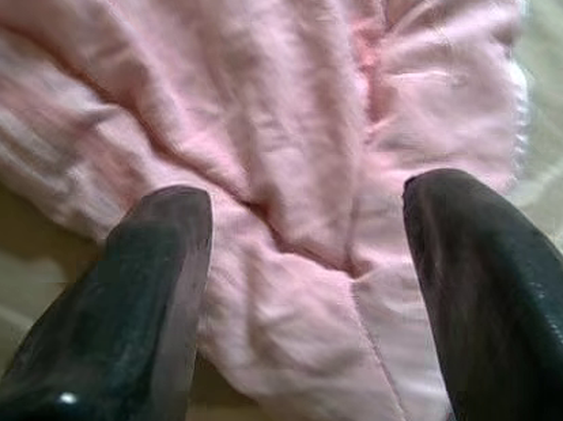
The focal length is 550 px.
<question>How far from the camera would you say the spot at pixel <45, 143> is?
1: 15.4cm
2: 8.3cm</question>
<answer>1</answer>
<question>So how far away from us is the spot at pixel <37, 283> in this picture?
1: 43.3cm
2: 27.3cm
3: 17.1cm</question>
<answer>3</answer>
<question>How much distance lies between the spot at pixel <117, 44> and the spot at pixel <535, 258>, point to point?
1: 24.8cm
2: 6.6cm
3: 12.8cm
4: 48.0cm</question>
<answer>3</answer>
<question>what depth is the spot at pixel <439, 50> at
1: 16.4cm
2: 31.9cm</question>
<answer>1</answer>
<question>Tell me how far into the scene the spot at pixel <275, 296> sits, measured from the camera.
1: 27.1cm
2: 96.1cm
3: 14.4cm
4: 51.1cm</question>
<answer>3</answer>
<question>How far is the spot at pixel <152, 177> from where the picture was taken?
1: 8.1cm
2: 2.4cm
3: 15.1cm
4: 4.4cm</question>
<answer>3</answer>
